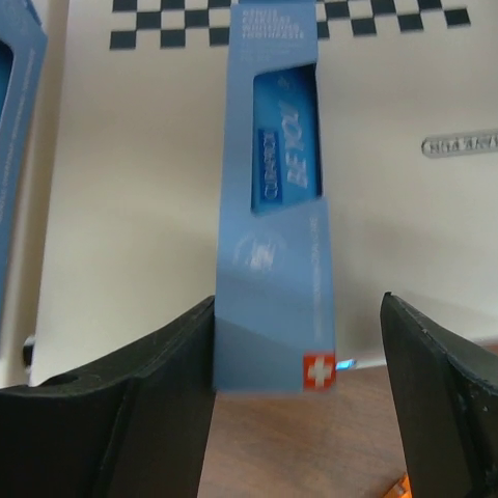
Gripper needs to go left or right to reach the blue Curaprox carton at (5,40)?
Left.
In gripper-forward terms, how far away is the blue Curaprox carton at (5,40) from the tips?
9.5 cm.
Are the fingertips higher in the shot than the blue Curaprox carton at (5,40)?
No.
